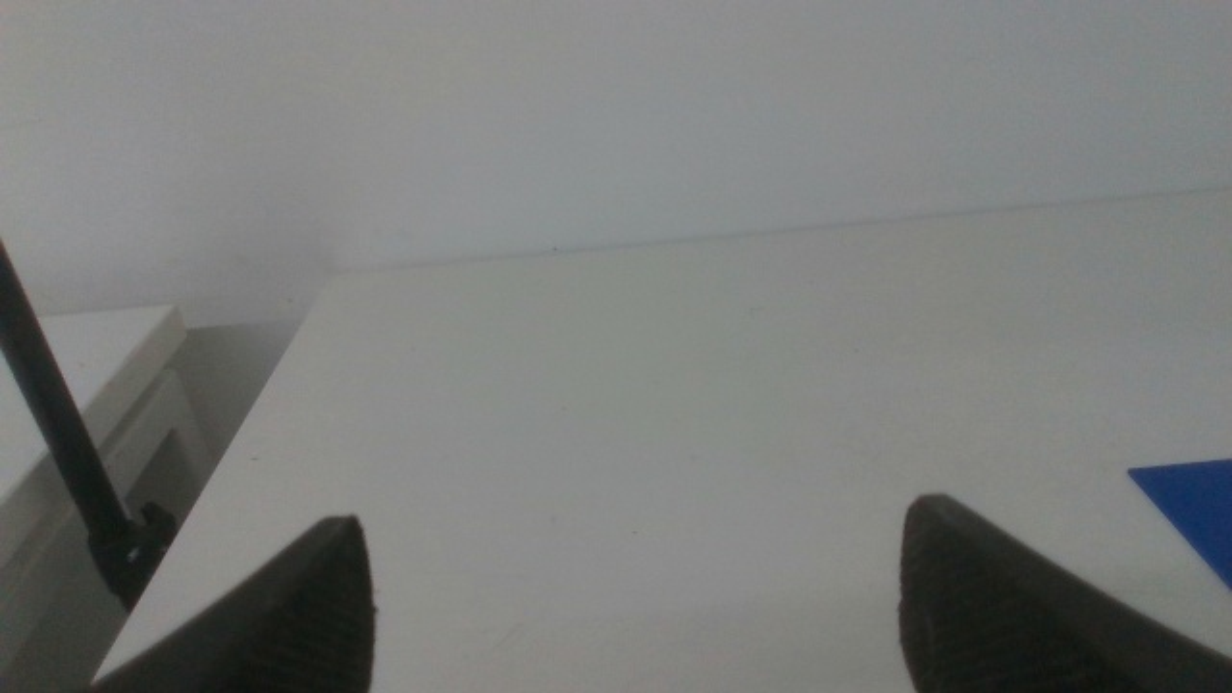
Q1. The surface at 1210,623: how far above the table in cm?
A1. 0.0

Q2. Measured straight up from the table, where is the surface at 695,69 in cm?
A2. 12.5

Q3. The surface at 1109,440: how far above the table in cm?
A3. 0.0

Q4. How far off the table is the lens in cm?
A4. 24.5

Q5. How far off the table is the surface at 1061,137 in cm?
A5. 5.4

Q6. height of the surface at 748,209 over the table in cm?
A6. 2.4

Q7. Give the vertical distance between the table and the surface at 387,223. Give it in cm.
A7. 4.0

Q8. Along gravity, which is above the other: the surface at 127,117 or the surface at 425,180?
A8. surface at 127,117

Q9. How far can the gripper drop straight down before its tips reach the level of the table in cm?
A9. 16.1

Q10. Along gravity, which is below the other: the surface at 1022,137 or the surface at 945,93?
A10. surface at 1022,137

